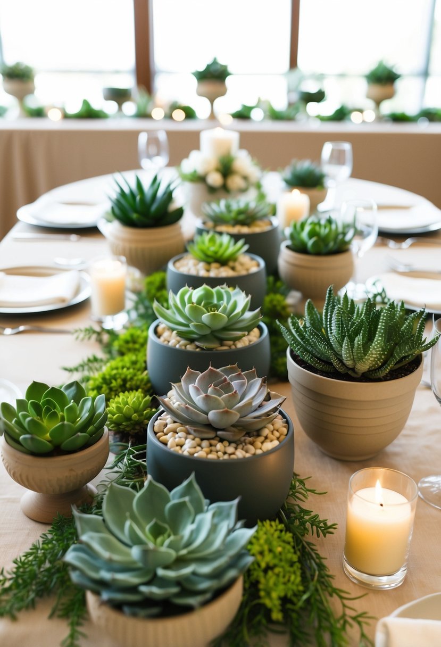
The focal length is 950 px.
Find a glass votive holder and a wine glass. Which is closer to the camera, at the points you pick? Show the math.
Glass votive holder: at (379, 527), depth ≈ 97.8 cm
Wine glass: at (360, 235), depth ≈ 165.9 cm
Compare the depths: 97.8 < 165.9
Closer to the camera: glass votive holder
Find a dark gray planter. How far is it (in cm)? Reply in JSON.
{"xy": [230, 475], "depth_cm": 98.3}
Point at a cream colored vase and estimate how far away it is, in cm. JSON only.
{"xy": [351, 410], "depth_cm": 111.9}
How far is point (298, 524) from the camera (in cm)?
103.9
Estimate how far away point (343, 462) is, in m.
1.18
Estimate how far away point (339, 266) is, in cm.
156.9
